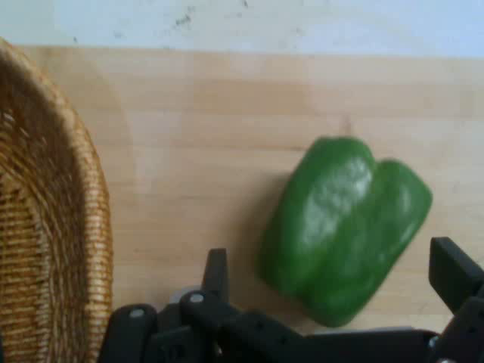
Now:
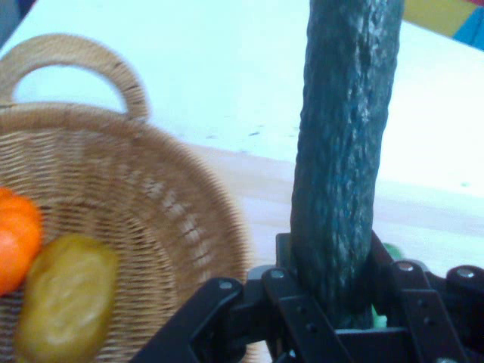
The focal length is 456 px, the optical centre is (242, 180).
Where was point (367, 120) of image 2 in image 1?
out of view
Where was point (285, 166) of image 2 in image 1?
[230, 61]
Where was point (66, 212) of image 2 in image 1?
out of view
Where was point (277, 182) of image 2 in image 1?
[217, 85]
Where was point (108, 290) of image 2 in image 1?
out of view
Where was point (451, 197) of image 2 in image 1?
out of view
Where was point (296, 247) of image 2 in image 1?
moved
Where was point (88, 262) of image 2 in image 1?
out of view
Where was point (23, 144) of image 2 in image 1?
out of view
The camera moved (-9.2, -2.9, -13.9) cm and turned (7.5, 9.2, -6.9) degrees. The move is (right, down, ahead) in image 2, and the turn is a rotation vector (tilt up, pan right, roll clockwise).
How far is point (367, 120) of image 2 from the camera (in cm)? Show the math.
Same point in image 1: out of view, so can't triangulate
Depth ≈ 14.1 cm
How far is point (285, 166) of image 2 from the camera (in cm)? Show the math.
Same point in image 1: (230, 61)
Lens distortion: small
Without the rotation = (230, 61) rotated by (-7.5, -9.2, 6.9) degrees = (168, 117)
Shift in x = 168 - 285 = -117 px
Pixels from centre = 168 - 242 = -74 px
Depth = (focal length × move right - pixels from centre × move ahead) / shift = (456 × (-9.2) - (-74) × (-13.9)) / (-117) = (-4195.2 - 1028.6) / (-117) = -5223.8 / (-117) = 44.6 cm
